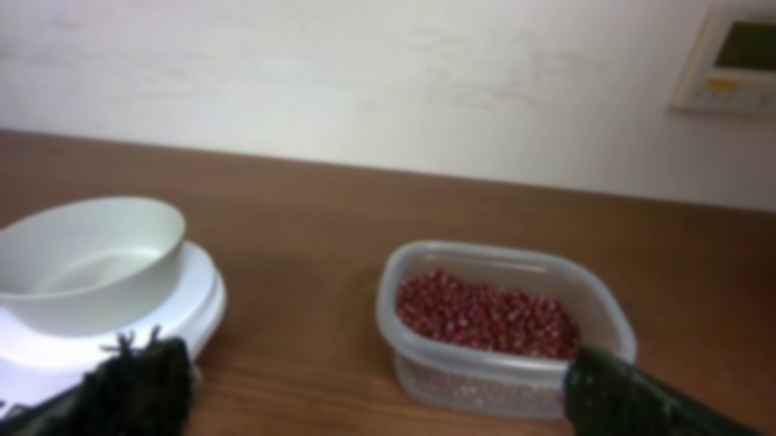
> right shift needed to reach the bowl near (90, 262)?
no
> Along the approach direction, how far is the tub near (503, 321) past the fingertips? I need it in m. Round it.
The tub near (503, 321): 0.16 metres.
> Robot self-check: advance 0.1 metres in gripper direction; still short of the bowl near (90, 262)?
yes
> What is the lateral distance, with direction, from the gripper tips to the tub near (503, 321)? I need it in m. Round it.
0.09 metres to the right or so.
